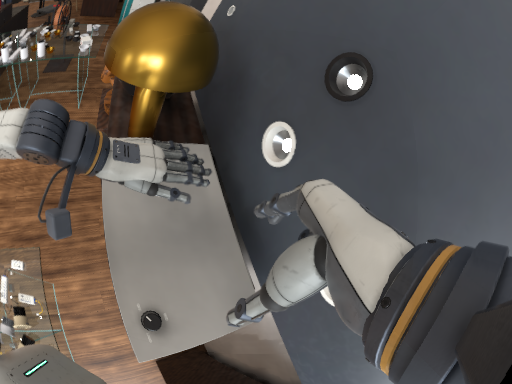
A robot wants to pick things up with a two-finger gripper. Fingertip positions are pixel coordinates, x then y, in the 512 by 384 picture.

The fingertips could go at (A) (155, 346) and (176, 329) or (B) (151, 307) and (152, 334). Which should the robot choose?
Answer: B

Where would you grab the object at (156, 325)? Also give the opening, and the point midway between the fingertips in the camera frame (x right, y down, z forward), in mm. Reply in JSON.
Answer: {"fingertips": [[139, 328], [162, 312]], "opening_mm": 51, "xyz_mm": [-171, 209, 261]}

